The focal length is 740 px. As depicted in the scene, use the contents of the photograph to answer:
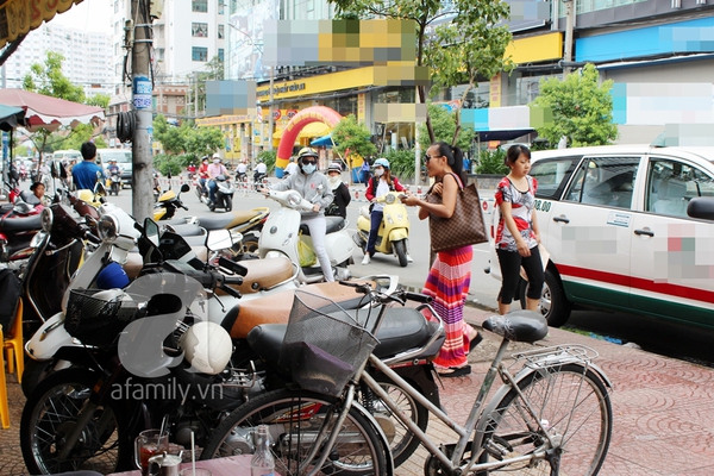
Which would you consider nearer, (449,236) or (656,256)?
(449,236)

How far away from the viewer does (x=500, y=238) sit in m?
6.27

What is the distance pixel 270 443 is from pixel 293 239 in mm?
6114

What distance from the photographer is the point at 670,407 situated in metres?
5.09

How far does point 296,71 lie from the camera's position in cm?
4844

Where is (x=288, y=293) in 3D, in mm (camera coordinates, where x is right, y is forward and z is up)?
(-414, 4492, -335)

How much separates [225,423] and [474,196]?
311 cm

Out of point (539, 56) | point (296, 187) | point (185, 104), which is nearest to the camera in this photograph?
point (296, 187)

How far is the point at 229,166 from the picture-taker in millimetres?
55031

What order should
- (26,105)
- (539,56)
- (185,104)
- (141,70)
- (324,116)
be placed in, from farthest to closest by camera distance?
(185,104) > (324,116) > (539,56) > (26,105) > (141,70)

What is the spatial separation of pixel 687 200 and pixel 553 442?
3.77 m

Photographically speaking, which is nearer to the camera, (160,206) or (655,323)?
(655,323)

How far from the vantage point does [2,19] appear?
8.74 meters

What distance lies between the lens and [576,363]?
3461 mm

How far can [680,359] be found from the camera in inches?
257

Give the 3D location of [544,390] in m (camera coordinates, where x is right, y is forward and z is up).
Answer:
(0.86, 3.42, -0.70)

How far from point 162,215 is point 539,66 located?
23.7 meters

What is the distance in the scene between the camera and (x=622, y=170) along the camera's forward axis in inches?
274

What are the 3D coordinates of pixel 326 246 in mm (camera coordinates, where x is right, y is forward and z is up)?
(-386, 9445, -113)

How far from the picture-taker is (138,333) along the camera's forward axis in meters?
3.38

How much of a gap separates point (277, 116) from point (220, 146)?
4885 mm

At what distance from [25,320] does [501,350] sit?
3.22 m
